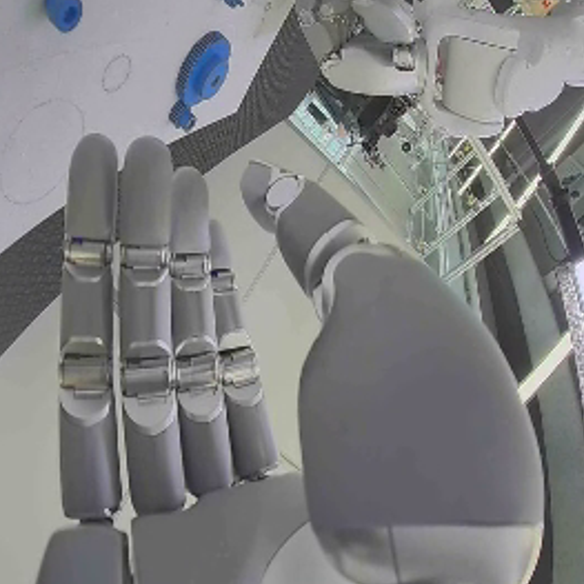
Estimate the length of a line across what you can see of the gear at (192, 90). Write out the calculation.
Real size: about 8.1 cm
Endpoints: (174, 123), (223, 37)
Apparent size = sqrt((223 - 174)^2 + (123 - 37)^2) = 99 px
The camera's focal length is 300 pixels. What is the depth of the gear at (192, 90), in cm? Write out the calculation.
Depth = focal length * real size / apparent size = 300 * 8.1 / 99 = 24.5 cm
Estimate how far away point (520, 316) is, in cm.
240.6
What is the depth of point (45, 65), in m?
0.11
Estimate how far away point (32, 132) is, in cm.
12.7
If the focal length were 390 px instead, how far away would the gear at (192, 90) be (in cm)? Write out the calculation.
Depth = focal length * real size / apparent size = 390 * 8.1 / 99 = 31.9 cm
